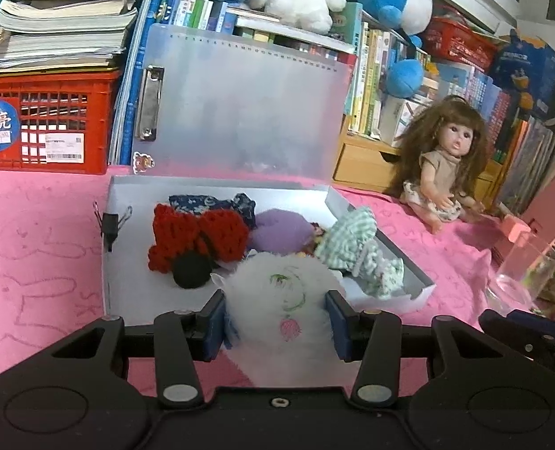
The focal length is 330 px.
distance camera to the red crate at (15, 125): 33.5 centimetres
distance camera to the purple pouch at (281, 231): 33.9 centimetres
distance camera to the clipboard at (237, 102): 45.1 centimetres
distance camera to the black disc at (192, 273): 26.5 centimetres
distance camera to the point at (330, 82): 48.5 centimetres
distance camera to the point at (60, 113): 35.5 centimetres
